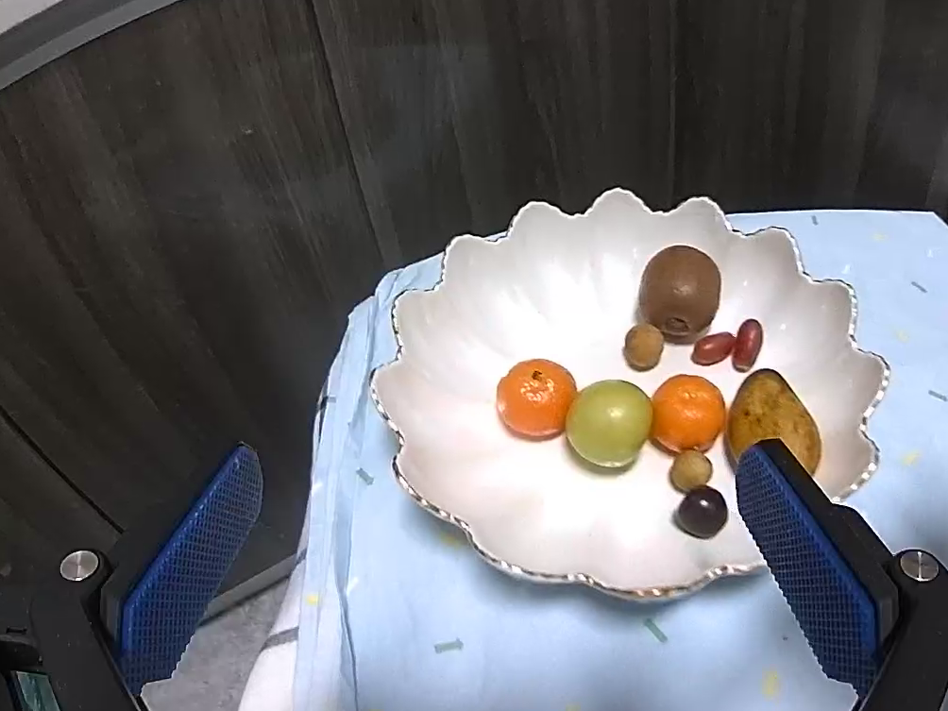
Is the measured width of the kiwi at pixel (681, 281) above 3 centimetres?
Yep
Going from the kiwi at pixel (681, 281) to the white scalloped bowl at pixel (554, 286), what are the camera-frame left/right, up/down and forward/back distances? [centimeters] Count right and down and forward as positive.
(-7.7, +0.3, +4.9)
